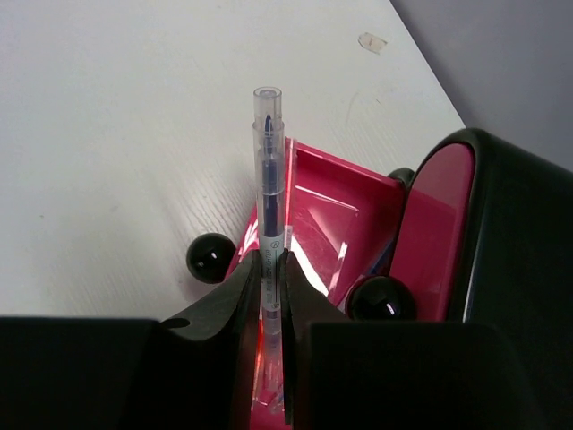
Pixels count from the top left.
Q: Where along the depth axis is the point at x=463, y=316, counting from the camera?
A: Maybe 12.8 cm.
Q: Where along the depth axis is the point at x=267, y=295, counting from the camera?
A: Maybe 14.6 cm.
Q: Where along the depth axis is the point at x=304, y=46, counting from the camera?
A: Maybe 35.4 cm.
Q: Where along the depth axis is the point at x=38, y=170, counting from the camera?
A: Maybe 27.6 cm.
